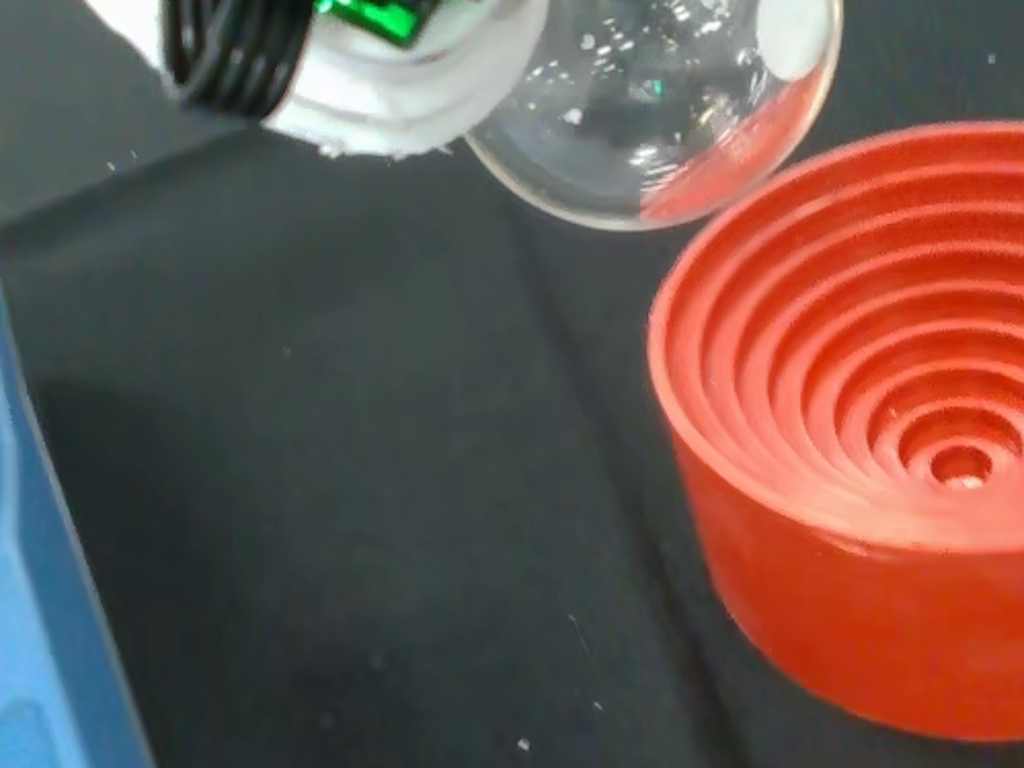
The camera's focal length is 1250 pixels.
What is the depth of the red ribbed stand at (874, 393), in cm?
21.8
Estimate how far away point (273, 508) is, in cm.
28.5
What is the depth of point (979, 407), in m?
0.221
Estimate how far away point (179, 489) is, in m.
0.300
